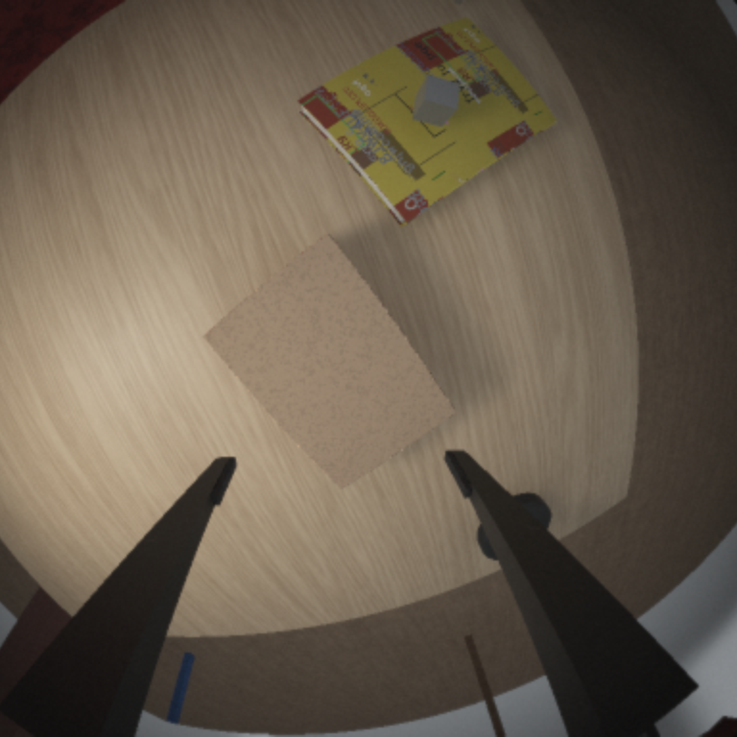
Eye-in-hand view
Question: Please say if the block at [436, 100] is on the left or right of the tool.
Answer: right

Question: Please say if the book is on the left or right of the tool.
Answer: right

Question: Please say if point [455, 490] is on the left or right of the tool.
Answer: right

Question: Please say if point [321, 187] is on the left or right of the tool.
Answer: left

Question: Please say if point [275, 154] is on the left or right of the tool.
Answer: left

